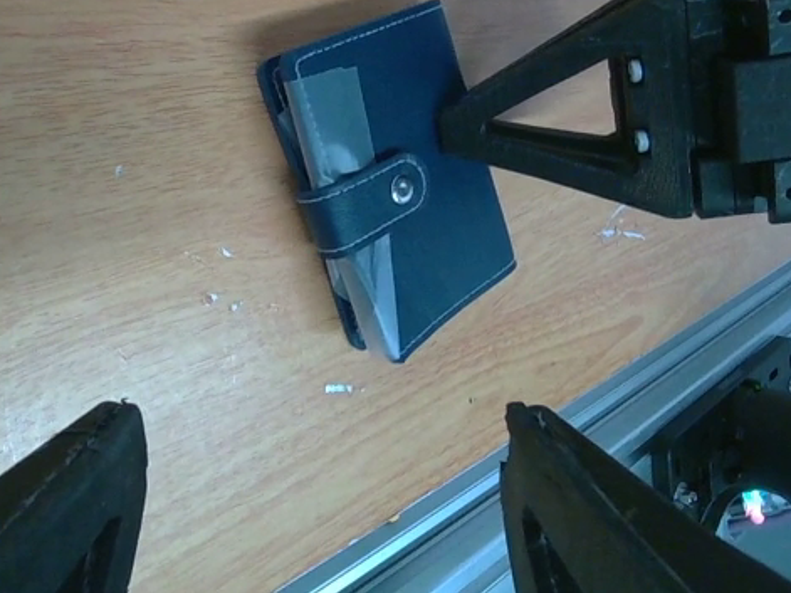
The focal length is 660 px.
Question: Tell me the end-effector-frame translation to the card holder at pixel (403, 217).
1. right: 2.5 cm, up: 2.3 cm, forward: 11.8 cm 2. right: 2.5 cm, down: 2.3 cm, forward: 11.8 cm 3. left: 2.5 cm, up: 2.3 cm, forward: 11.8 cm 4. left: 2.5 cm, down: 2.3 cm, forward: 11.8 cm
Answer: 2

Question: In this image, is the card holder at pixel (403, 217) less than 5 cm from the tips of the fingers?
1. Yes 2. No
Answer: 2

